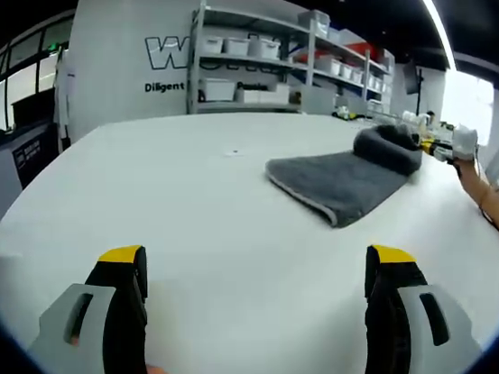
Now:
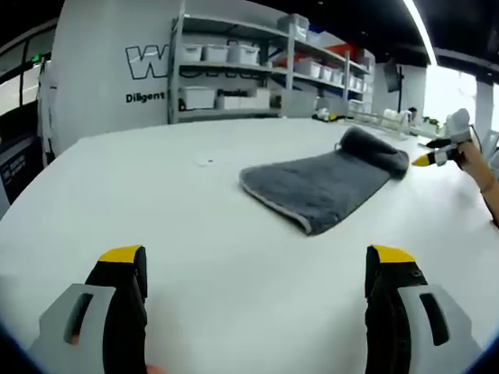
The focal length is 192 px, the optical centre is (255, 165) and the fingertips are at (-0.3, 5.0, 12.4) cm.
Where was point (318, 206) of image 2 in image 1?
[343, 200]
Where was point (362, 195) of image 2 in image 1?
[384, 191]
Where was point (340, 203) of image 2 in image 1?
[364, 198]
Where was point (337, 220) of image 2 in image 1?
[360, 214]
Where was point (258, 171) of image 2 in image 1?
[284, 164]
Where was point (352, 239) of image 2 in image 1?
[371, 235]
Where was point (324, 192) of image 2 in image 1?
[348, 187]
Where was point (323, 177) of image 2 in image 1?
[346, 173]
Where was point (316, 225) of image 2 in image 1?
[341, 218]
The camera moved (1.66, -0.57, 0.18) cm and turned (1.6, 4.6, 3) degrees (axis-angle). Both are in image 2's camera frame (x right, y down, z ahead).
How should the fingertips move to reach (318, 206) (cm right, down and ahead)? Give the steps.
Match in image 1: (343, 200)
Lens distortion: small
Without the rotation = (343, 200) rotated by (-1.6, -4.6, -3) degrees = (327, 200)
Shift in x = 327 - 318 = 9 px, too small to triangulate
Estimated depth ≈ 22.7 cm
Right of the camera ≈ 7.9 cm
Down from the camera ≈ 5.1 cm
From the fingertips = (right, down, depth) - fingertips = (7.9, 5.1, 22.7) - (-0.3, 5.0, 12.4) = (8.2, 0.1, 10.3) cm
Would closing now pinch that exact spot? no
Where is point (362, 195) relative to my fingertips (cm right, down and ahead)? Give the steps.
Match in image 1: (384, 191)
Lens distortion: too large to triangulate
Estimated depth ≈ 25.9 cm
Right of the camera ≈ 16.4 cm
Down from the camera ≈ 4.5 cm
From the fingertips = (right, down, depth) - fingertips = (16.4, 4.5, 25.9) - (-0.3, 5.0, 12.4) = (16.7, -0.5, 13.5) cm
Would closing now pinch that exact spot? no
